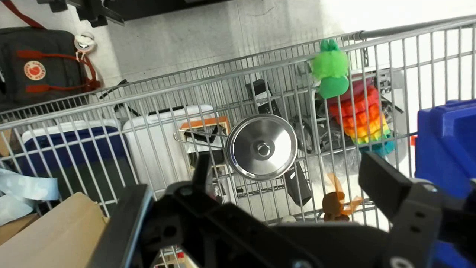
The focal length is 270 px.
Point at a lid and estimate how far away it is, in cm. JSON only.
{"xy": [247, 152], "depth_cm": 38.5}
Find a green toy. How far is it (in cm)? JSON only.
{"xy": [331, 70], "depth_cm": 35.2}
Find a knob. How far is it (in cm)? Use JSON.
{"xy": [264, 149], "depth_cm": 38.4}
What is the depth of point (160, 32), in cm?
100.8
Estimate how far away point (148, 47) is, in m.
1.020
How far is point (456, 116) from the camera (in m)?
0.321
